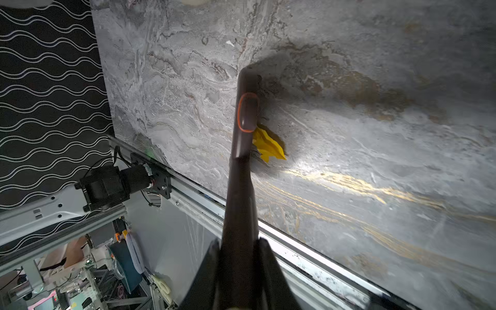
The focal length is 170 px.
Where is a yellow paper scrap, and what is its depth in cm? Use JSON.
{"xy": [269, 147], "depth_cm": 23.7}
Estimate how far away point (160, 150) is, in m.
0.44
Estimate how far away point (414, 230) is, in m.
0.17
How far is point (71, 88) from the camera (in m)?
0.55
